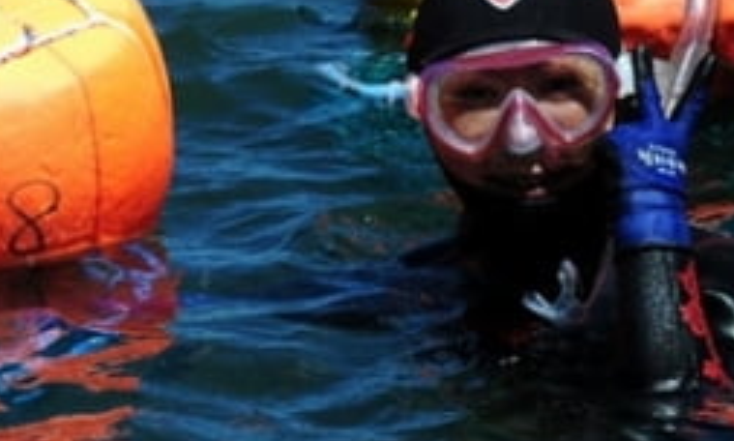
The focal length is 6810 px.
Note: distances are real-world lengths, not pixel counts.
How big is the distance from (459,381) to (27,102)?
1214mm

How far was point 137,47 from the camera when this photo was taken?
15.6 m

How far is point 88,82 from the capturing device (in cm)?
1526

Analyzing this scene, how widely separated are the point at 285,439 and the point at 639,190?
1054mm

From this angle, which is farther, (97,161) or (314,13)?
(314,13)

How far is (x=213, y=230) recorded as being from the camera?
17.4 metres

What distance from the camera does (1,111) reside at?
49.4 ft

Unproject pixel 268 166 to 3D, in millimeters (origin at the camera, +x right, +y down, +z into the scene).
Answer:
(-268, -146, 18543)

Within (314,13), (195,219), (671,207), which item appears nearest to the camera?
(671,207)

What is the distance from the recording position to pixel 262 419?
14.6 m

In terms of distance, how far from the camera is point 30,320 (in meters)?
15.3

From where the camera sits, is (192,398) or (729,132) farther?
(729,132)

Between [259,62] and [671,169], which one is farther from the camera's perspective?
[259,62]

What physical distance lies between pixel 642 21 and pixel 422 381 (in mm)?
2292

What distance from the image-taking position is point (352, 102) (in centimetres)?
1914

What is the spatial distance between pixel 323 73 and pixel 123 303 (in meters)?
3.80

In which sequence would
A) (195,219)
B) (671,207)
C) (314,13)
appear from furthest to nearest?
(314,13), (195,219), (671,207)

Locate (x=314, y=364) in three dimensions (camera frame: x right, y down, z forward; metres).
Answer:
(-0.12, 0.32, 15.13)

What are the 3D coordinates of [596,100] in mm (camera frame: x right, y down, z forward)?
(471, -248, 14006)

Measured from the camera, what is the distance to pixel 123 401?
577 inches

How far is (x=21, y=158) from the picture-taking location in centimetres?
1519

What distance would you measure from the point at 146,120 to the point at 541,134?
189 centimetres

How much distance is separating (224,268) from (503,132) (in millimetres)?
2833
